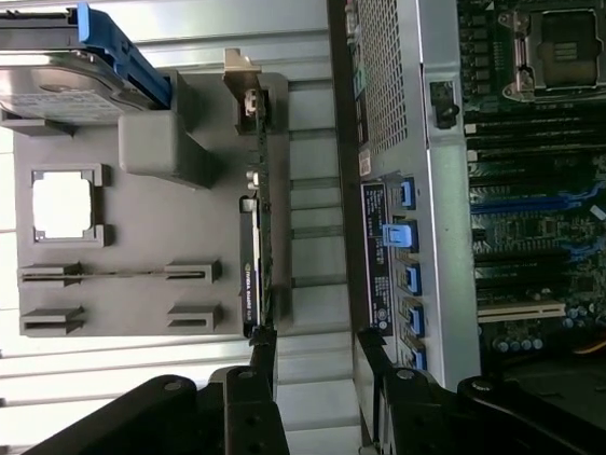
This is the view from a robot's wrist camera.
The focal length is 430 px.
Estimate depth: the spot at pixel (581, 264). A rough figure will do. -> 34 cm
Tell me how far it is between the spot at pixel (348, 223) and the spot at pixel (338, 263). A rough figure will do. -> 4 cm
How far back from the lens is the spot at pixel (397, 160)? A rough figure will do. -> 22 cm
